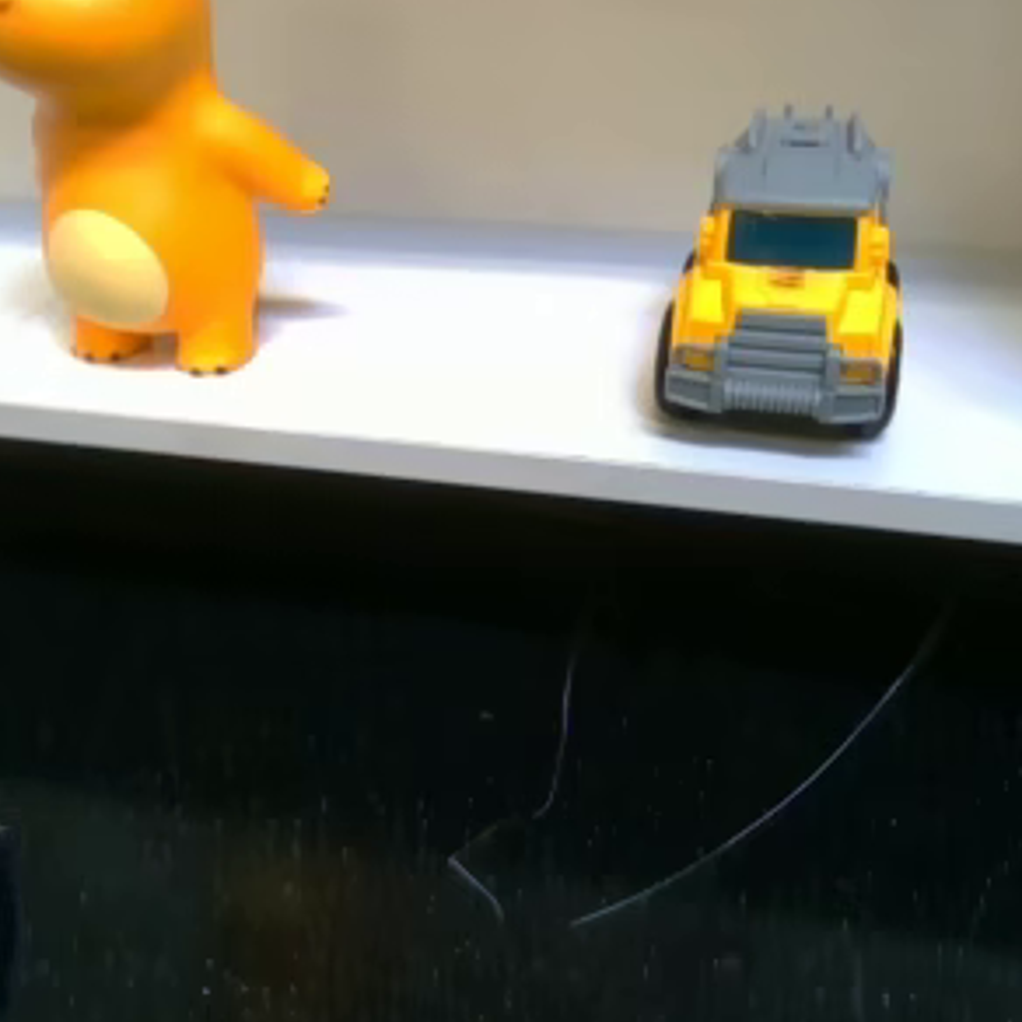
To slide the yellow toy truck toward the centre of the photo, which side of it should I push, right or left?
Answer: right
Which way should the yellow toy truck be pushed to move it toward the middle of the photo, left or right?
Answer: left
